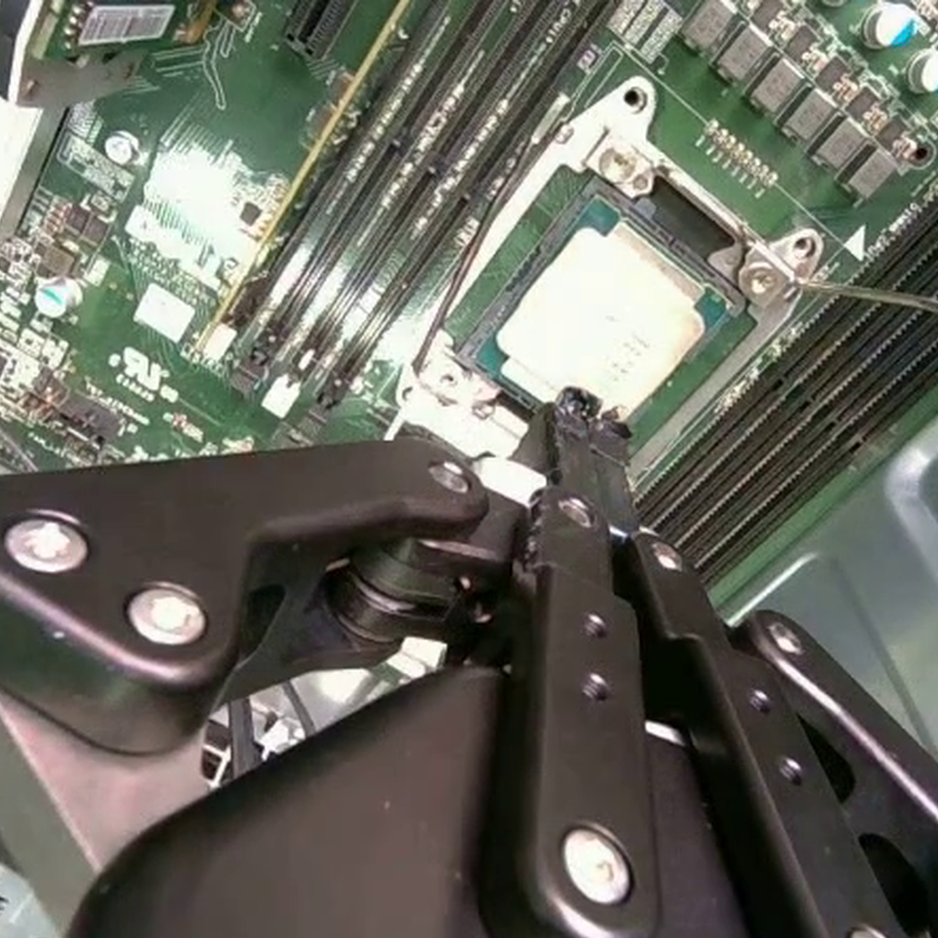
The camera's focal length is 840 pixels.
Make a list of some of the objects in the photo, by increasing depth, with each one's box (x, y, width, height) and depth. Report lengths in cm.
- black memory slot: [307, 0, 256, 347]; 19.1 cm
- white plastic connector: [263, 375, 38, 44]; 21.6 cm

